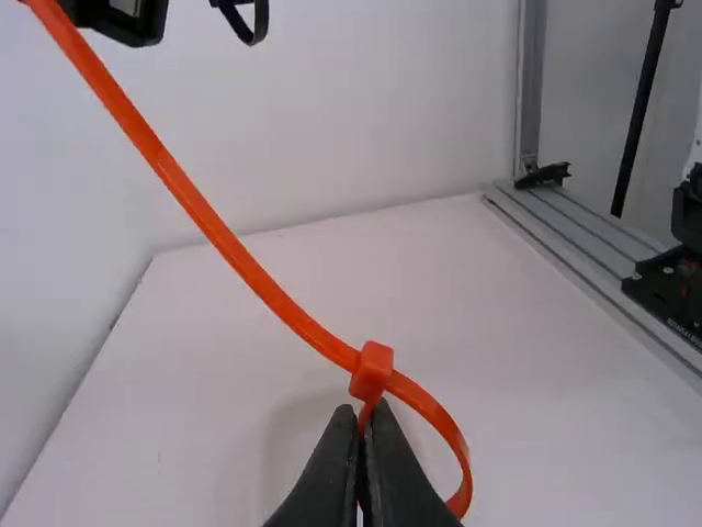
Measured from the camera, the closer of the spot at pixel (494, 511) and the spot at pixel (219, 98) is the spot at pixel (494, 511).
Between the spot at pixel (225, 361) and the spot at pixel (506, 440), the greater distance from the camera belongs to the spot at pixel (225, 361).
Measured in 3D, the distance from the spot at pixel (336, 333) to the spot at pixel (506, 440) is 0.25 m.
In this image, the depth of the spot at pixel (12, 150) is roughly 0.55 m.
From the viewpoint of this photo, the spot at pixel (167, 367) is 0.55 m away.
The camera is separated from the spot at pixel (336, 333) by 0.56 m.
